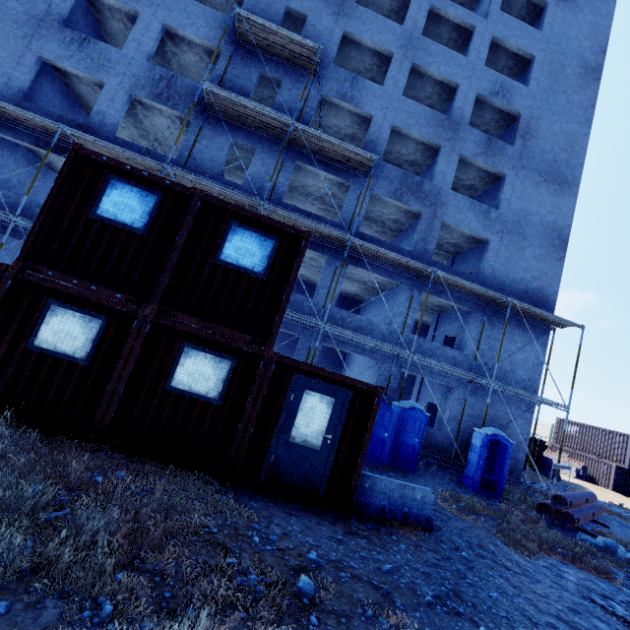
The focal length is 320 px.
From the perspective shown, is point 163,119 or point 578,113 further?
point 578,113

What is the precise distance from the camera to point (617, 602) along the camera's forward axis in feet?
20.6

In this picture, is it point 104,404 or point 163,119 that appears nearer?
point 104,404

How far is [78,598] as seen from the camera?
272 centimetres

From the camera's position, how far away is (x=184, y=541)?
13.0ft

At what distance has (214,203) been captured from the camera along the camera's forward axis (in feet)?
21.1

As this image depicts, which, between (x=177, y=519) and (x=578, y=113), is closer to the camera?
(x=177, y=519)

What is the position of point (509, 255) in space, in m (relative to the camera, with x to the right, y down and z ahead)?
(10.37, -3.18, 16.80)

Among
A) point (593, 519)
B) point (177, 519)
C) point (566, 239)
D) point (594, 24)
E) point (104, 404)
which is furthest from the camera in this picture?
point (594, 24)

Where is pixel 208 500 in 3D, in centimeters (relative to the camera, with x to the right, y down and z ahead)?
(-174, 302, 513)

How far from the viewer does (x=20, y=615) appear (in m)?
2.50

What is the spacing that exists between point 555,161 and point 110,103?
23.2 meters

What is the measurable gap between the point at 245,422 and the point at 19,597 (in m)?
3.58

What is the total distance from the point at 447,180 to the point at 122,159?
50.9 feet

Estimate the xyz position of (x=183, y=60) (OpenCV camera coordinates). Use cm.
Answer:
(-724, -1402, 1736)

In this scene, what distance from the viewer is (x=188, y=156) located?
14.2m

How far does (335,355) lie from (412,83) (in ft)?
58.3

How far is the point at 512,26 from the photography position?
18.5 m

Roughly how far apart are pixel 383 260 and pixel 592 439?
27495 millimetres

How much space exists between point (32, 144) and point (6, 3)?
663cm

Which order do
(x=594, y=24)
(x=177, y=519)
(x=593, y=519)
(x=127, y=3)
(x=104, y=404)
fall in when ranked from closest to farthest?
1. (x=177, y=519)
2. (x=104, y=404)
3. (x=593, y=519)
4. (x=127, y=3)
5. (x=594, y=24)

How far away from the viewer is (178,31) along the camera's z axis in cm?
1515

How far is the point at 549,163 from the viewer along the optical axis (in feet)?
58.7
